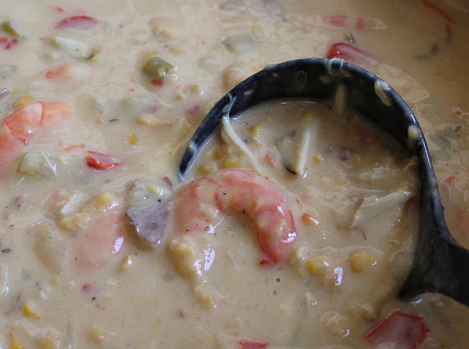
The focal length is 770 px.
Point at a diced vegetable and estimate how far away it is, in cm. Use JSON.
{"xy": [149, 209], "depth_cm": 29.3}
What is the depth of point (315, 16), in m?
0.36
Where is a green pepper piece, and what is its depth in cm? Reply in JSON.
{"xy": [158, 68], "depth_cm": 33.4}
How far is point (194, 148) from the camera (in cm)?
30.6
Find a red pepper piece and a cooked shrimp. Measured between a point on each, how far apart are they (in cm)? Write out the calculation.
Red pepper piece: pixel (78, 22), depth: about 36.1 cm
Cooked shrimp: pixel (238, 201), depth: about 28.9 cm
Difference in the image plane: about 11.0 cm
Depth difference = 36.1 - 28.9 = 7.2 cm
Straight-line distance = sqrt(difference in the image plane^2 + depth difference^2) = sqrt(11.0^2 + 7.2^2) = 13.1 cm
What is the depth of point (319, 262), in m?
0.28
